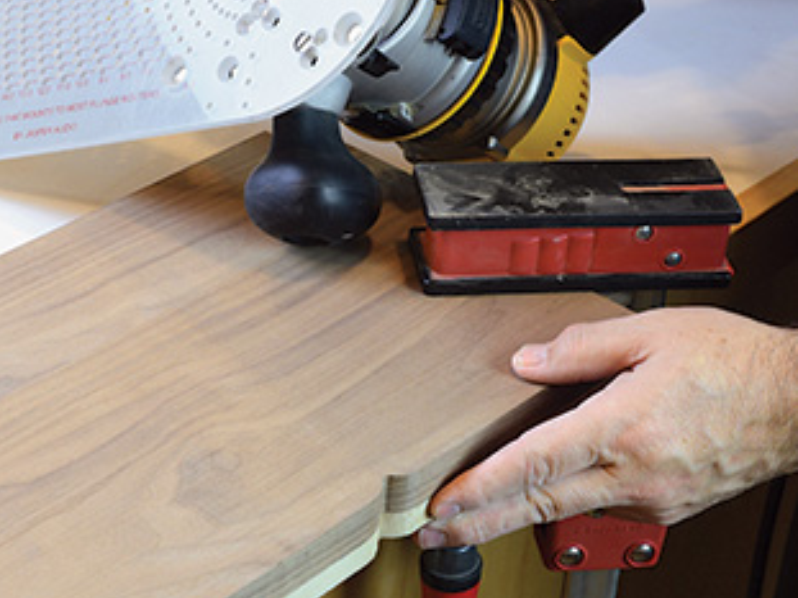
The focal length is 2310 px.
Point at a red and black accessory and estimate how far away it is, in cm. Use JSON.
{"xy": [573, 227], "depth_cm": 110.2}
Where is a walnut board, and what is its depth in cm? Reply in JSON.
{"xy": [121, 452], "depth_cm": 99.8}
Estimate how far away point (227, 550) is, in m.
0.951
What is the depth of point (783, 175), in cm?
127.7
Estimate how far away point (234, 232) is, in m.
1.152
